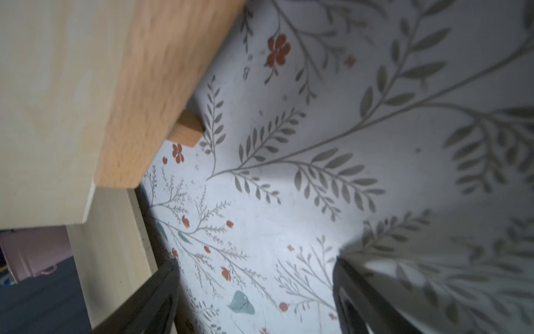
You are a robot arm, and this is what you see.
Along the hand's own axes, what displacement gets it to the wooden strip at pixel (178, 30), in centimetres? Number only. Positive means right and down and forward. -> (-2.2, -9.5, -0.3)
